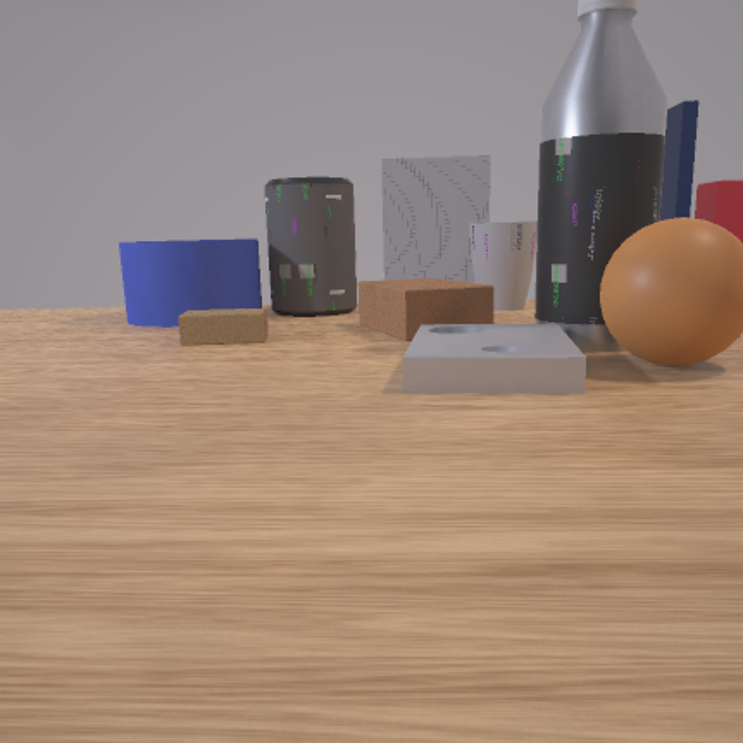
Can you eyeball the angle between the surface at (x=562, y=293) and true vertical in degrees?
0
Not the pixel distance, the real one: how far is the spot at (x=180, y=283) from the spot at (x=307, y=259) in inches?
4.0
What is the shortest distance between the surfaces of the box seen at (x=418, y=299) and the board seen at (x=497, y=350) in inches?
1.5
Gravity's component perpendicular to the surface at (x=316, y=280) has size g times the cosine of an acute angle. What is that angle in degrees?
90
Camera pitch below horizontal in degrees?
11
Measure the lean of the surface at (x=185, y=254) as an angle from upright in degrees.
0
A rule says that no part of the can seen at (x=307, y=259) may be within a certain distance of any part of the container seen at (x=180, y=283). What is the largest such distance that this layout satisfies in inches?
0.3
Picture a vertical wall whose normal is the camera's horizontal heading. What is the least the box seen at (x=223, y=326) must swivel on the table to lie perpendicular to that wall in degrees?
86
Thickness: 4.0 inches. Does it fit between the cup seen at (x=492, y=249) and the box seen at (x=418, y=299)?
Nope.
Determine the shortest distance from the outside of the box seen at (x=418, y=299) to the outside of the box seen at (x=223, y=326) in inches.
2.9
